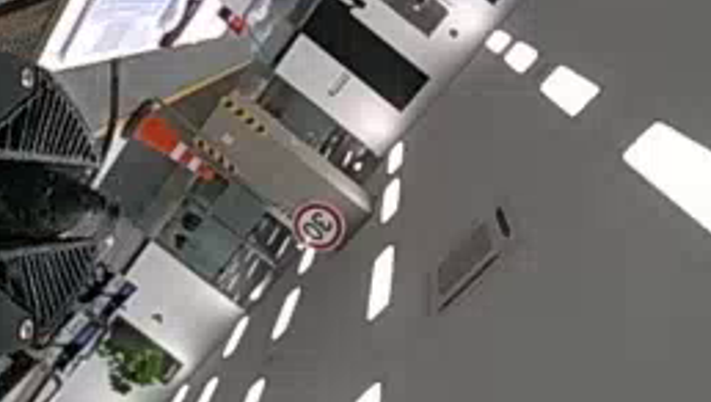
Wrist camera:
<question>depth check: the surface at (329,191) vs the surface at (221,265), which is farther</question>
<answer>Looking at the surface at (329,191) and the surface at (221,265), the one further back is the surface at (221,265).</answer>
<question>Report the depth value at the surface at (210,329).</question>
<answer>The depth of the surface at (210,329) is 9.21 m.</answer>
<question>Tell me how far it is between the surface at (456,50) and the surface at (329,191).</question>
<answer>Between the surface at (456,50) and the surface at (329,191), the distance is 3.14 m.</answer>
